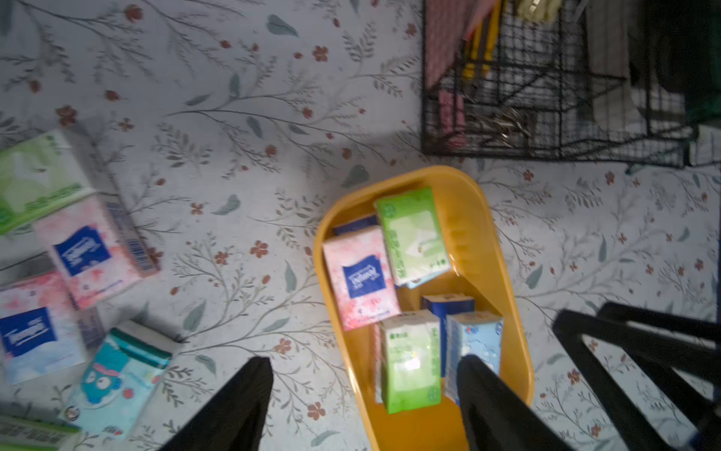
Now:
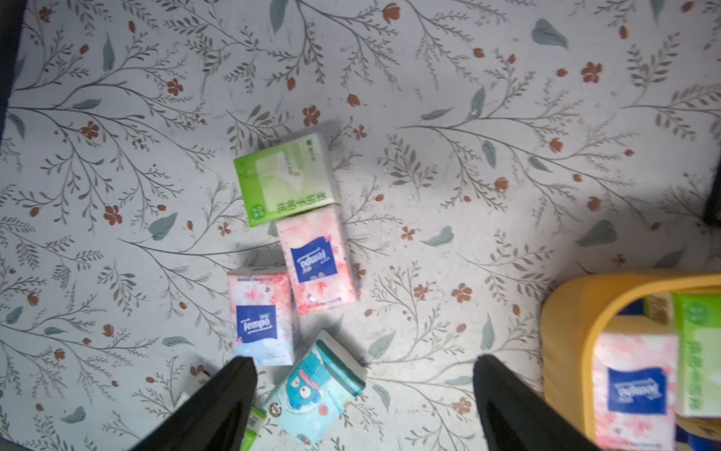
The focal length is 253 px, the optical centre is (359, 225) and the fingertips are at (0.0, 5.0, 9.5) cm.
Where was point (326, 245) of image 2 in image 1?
[93, 233]
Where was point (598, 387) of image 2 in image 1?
[340, 284]
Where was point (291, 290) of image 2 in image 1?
[66, 287]
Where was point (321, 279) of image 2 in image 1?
[95, 267]
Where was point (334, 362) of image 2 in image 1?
[132, 344]
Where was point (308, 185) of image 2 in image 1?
[58, 179]
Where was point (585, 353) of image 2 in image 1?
[319, 262]
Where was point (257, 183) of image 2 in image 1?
out of view
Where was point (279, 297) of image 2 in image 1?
[50, 297]
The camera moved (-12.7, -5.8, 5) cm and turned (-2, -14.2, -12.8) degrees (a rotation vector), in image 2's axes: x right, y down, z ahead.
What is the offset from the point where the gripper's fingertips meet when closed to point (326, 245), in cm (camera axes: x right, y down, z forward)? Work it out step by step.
In image 1: (93, 233)
Lens distortion: small
Corrected for the turn = (93, 233) rotated by (2, 14.2, 12.8) degrees = (203, 181)
Parallax in x = 203 − 326 = -123 px
Pixels from centre = 203 − 359 = -156 px
Depth = (focal length × move right − pixels from centre × move ahead) ÷ parallax = (253 × (-12.7) − (-156) × 5) ÷ (-123) = (-3213.1 − (-780)) ÷ (-123) = -2433.1 ÷ (-123) = 19.8 cm
Right of the camera = (x − centre x) × depth ÷ focal length = (326 − 359) × 19.8 ÷ 253 = -2.6 cm
Down from the camera = (y − centre y) × depth ÷ focal length = (245 − 225) × 19.8 ÷ 253 = 1.6 cm
Offset = (right, down, depth) − fingertips = (-2.6, 1.6, 19.8) − (0.0, 5.0, 9.5) = (-2.6, -3.4, 10.3) cm
Between the fingers? no
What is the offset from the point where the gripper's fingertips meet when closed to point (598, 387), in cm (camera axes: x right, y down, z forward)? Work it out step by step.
In image 1: (340, 284)
Lens distortion: small
Corrected for the turn = (340, 284) rotated by (2, 14.2, 12.8) degrees = (391, 276)
Parallax in x = 391 − 598 = -207 px
Pixels from centre = 391 − 359 = 32 px
Depth = (focal length × move right − pixels from centre × move ahead) ÷ parallax = (253 × (-12.7) − 32 × 5) ÷ (-207) = (-3213.1 − 160) ÷ (-207) = -3373.1 ÷ (-207) = 16.3 cm
Right of the camera ≈ 15.5 cm
Down from the camera ≈ 9.8 cm
Offset = (right, down, depth) − fingertips = (15.5, 9.8, 16.3) − (0.0, 5.0, 9.5) = (15.5, 4.8, 6.8) cm
Between the fingers? no
